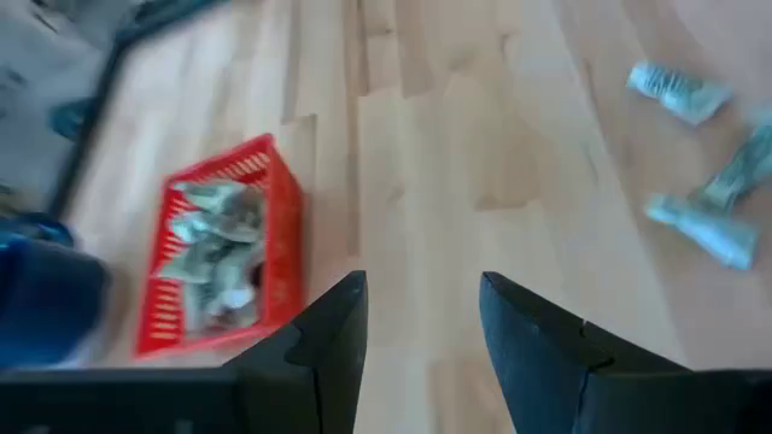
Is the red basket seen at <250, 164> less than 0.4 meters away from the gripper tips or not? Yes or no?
Yes
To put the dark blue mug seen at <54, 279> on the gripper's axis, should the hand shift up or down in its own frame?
Down
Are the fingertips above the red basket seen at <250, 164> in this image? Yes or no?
No
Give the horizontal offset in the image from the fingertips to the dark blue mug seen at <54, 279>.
Left 0.283 meters
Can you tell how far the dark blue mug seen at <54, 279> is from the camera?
Around 0.315 meters
